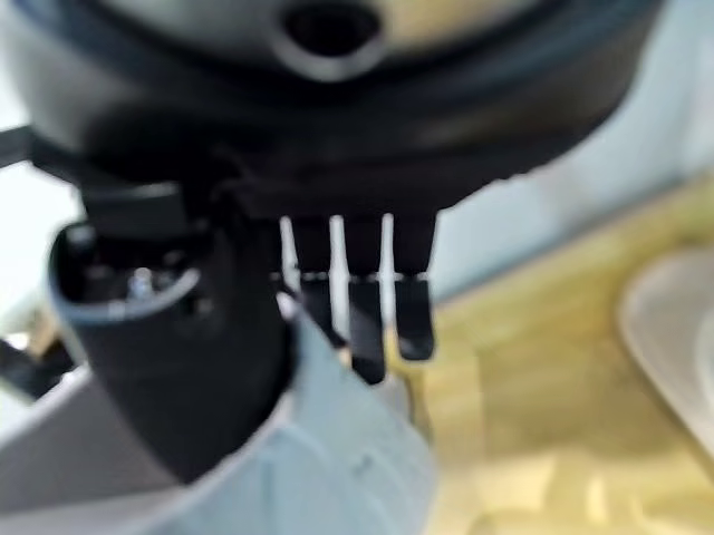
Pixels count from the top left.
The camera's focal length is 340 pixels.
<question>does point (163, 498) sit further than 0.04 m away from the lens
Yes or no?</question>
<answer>Yes.</answer>
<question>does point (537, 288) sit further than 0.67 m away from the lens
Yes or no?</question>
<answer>No.</answer>
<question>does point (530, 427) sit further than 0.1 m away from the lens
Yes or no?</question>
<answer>Yes.</answer>
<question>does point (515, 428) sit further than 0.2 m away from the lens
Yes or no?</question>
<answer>Yes.</answer>
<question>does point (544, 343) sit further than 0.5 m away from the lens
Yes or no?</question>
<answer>No.</answer>
